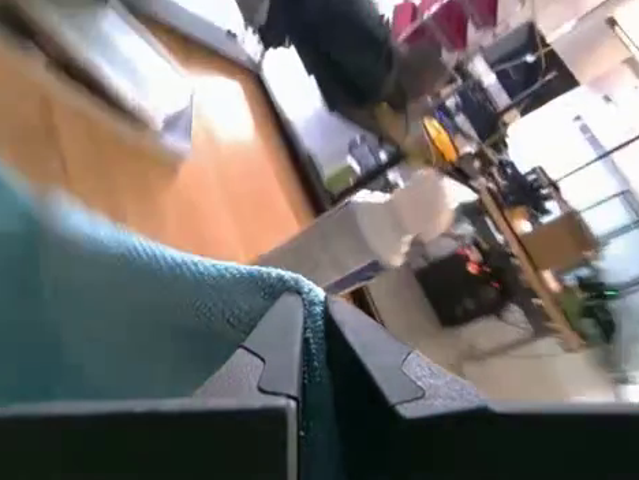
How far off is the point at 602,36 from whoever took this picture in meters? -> 3.653 m
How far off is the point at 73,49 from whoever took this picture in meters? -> 0.376 m
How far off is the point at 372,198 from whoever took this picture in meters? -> 0.339 m
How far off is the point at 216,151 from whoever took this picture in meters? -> 0.528 m
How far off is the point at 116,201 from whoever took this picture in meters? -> 0.366 m
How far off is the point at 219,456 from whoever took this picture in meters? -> 0.035 m
